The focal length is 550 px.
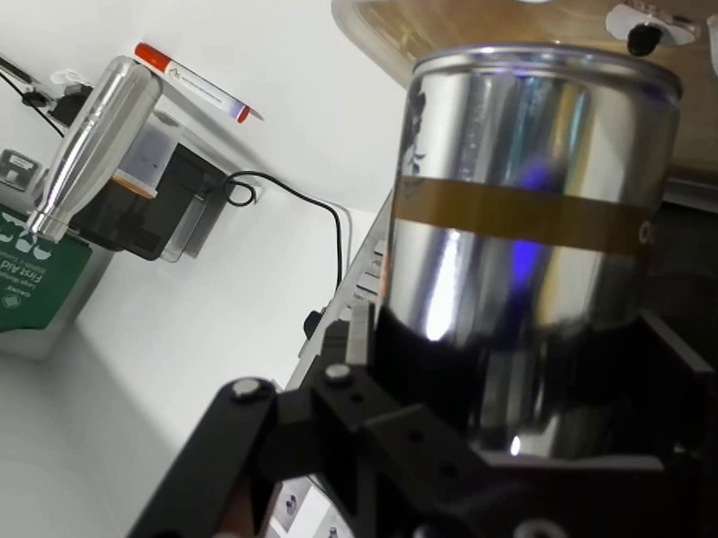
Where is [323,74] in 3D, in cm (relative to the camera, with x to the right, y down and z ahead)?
(-3.0, -16.9, 47.5)

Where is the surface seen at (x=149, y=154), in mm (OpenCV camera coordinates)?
(-356, -196, 944)

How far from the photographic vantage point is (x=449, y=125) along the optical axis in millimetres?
130

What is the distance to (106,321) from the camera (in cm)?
143.2

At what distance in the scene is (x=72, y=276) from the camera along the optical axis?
152.8 cm

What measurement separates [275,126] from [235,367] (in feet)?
1.487

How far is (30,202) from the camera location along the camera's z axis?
1.523 metres

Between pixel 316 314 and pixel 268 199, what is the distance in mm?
384

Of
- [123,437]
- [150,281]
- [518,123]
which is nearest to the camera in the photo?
[518,123]

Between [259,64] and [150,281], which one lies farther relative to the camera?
[150,281]

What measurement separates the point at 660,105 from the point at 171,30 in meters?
0.547

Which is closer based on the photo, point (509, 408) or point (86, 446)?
point (509, 408)

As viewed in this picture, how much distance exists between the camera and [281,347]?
886 millimetres

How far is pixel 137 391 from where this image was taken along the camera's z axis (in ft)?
3.807

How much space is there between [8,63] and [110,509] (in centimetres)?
100.9

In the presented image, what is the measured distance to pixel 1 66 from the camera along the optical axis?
127.7 centimetres

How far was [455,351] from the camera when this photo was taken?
0.437 ft

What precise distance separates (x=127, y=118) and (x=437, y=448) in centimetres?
76.1

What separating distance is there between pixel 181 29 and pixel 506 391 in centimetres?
53.4

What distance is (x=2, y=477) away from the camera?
3.114 ft

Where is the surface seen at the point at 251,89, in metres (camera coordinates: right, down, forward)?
(-0.117, -0.197, 0.603)

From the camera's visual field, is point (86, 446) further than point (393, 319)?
Yes

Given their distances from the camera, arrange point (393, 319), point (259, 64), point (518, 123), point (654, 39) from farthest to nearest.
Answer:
point (259, 64), point (654, 39), point (393, 319), point (518, 123)
